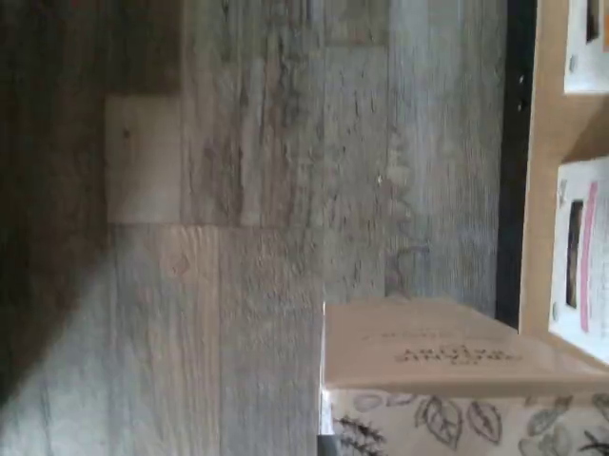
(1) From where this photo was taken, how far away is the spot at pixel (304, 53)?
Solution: 47.9 cm.
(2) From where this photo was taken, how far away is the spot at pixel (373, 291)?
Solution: 49.3 cm.
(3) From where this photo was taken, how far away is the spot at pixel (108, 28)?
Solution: 47.9 cm.
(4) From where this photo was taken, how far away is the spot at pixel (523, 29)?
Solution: 43.6 cm.
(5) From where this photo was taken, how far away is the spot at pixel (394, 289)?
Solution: 49.3 cm.
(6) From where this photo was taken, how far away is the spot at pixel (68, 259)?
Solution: 49.3 cm.
